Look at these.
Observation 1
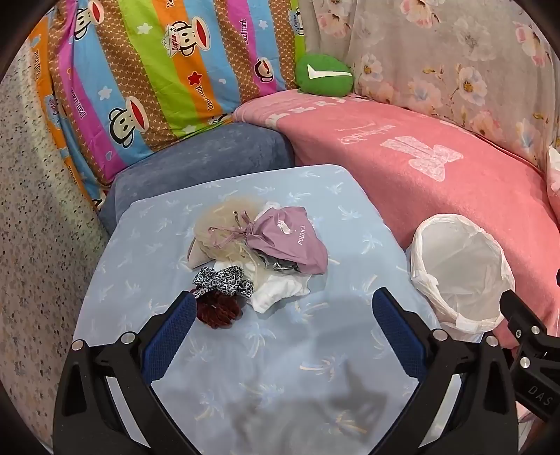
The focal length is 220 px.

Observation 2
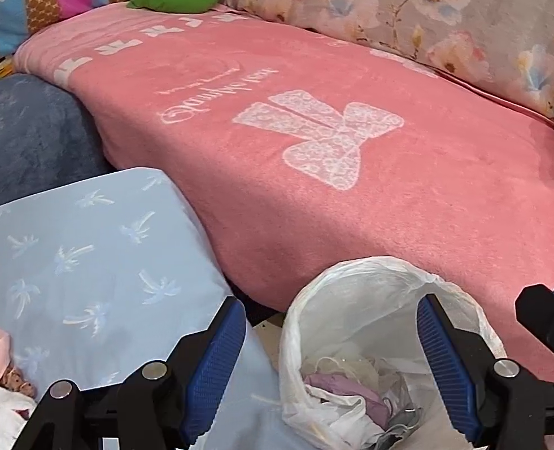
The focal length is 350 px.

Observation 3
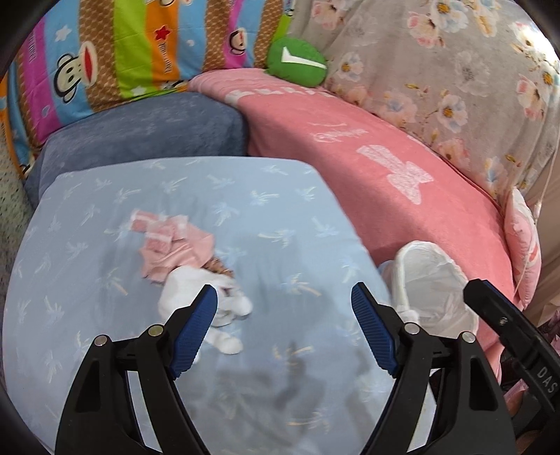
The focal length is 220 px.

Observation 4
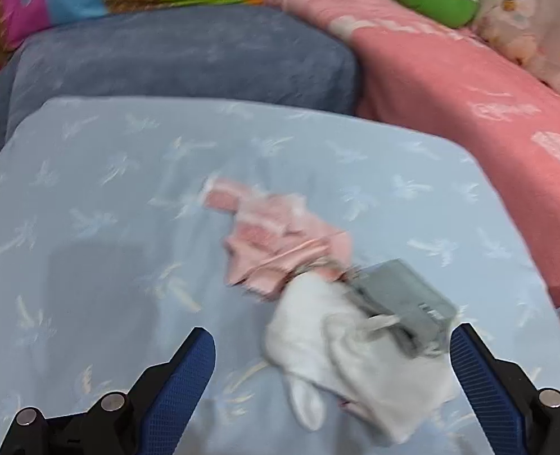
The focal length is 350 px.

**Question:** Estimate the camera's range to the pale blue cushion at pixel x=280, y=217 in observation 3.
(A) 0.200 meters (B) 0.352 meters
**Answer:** (B)

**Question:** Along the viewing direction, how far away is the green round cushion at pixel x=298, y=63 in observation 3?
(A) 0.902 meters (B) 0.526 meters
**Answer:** (A)

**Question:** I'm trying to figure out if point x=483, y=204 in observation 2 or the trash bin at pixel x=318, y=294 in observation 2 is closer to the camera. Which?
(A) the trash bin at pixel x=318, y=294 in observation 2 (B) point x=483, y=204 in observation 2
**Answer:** (A)

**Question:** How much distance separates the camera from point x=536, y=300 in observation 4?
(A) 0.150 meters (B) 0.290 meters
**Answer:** (B)

